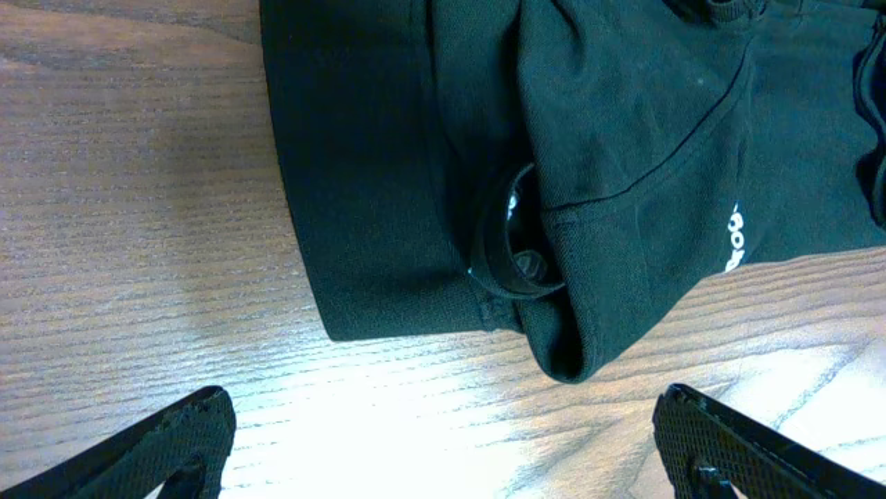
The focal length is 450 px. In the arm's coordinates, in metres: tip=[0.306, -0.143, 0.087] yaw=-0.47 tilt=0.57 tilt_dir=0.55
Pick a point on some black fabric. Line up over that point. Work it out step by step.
Black fabric: pixel (687, 110)
Where the gripper would land: (371, 337)
Error right in the image ≈ 0.152 m
Error up in the image ≈ 0.107 m
Image right, in the arm's axes = (cos(yaw), sin(yaw)) = (cos(-0.47), sin(-0.47)) = (0.892, -0.453)
Image up, in the arm's axes = (-sin(yaw), cos(yaw)) = (0.453, 0.892)
Move = error right × image right + error up × image up = 0.152 × (0.892, -0.453) + 0.107 × (0.453, 0.892) = (0.184, 0.027) m
Target = tip + move = (0.306, -0.143) + (0.184, 0.027) = (0.490, -0.116) m
Distance to move = √(0.184² + 0.027²) = 0.186 m
Lined up before moving (within 0.02 m)? 0.186 ≥ 0.02, so no
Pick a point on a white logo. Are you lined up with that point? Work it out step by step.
White logo: pixel (737, 222)
Where the gripper would land: (371, 337)
Error right in the image ≈ 0.179 m
Error up in the image ≈ 0.053 m
Image right, in the arm's axes = (cos(yaw), sin(yaw)) = (cos(-0.47), sin(-0.47)) = (0.892, -0.453)
Image up, in the arm's axes = (-sin(yaw), cos(yaw)) = (0.453, 0.892)
Move = error right × image right + error up × image up = 0.179 × (0.892, -0.453) + 0.053 × (0.453, 0.892) = (0.184, -0.034) m
Target = tip + move = (0.306, -0.143) + (0.184, -0.034) = (0.490, -0.177) m
Distance to move = √(0.184² + (-0.034)²) = 0.187 m
Lined up (within 0.02 m)? 0.187 ≥ 0.02, so no
